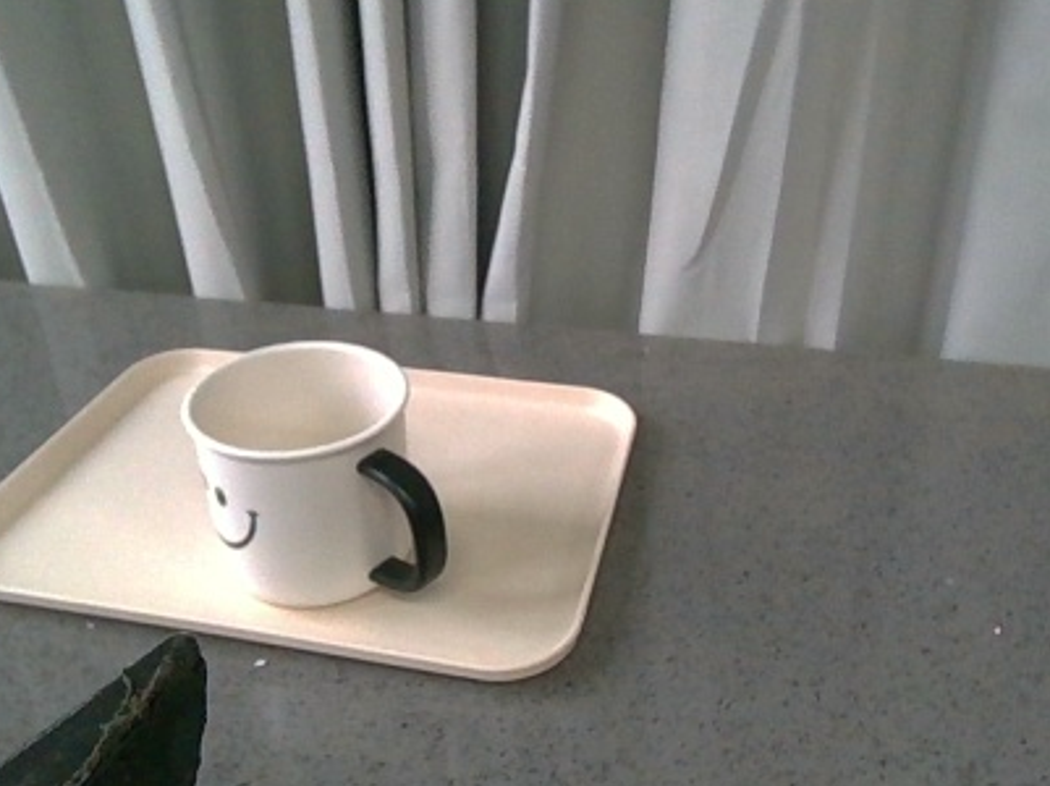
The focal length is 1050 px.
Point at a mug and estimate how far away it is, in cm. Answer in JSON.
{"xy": [323, 504], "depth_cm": 41.8}
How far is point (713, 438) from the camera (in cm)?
58.0
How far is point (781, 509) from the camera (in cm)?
52.5
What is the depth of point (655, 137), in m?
0.640
